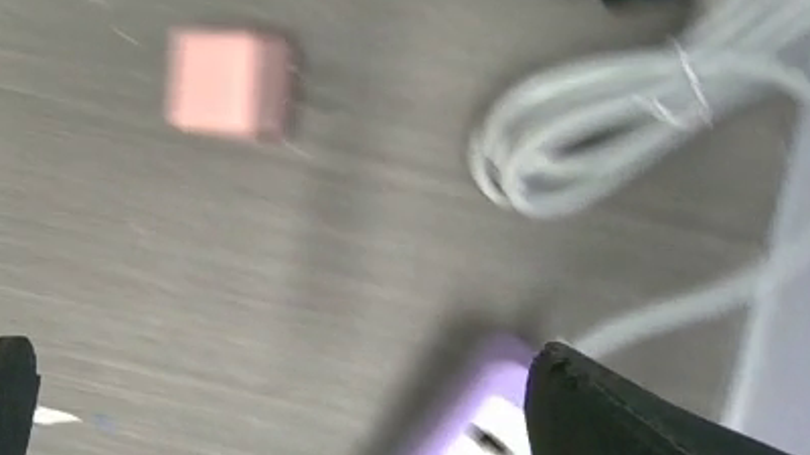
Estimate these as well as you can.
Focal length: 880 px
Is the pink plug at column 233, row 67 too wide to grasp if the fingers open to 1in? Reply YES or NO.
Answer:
YES
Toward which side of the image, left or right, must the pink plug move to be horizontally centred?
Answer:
right
